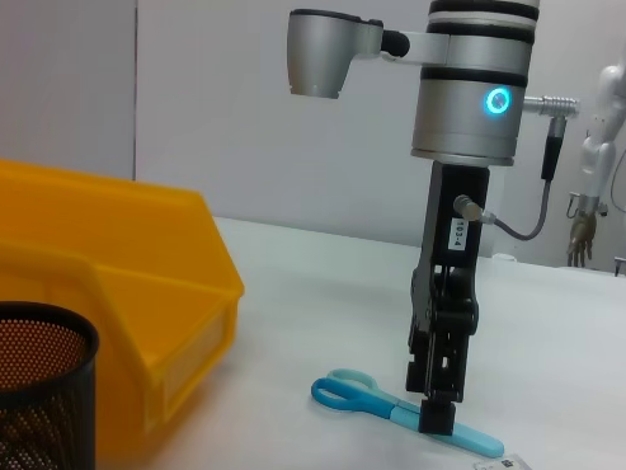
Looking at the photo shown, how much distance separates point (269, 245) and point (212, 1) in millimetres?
256

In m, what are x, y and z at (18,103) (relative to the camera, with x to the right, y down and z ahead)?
(-0.236, -0.105, 0.622)

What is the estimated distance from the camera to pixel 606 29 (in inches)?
90.44

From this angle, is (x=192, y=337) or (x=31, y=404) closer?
(x=31, y=404)

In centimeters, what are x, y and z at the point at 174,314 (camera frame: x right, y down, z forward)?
(-9.2, 5.3, 51.1)

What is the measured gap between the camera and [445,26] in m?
0.370

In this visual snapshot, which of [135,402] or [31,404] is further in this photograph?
[135,402]

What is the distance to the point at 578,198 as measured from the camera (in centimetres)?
238.4

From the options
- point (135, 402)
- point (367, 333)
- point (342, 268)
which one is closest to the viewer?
point (135, 402)

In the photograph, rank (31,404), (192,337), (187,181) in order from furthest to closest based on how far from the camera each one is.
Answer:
(187,181) → (192,337) → (31,404)

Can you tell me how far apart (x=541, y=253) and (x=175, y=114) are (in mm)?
1944

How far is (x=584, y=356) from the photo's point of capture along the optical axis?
1.983 ft

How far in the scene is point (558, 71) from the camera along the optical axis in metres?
2.394

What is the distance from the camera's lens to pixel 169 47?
82.0 centimetres

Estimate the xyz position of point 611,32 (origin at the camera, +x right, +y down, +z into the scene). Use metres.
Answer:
(0.857, -0.582, 2.292)

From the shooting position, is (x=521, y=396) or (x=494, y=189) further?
(x=494, y=189)

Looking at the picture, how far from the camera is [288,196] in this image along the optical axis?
85.5 centimetres

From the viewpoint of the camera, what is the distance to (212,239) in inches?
19.64

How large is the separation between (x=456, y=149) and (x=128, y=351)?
0.611 ft

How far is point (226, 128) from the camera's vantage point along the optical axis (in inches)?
33.07

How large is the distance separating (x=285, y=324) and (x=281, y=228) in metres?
0.253

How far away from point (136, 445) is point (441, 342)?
6.61 inches

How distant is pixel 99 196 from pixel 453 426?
27.0cm
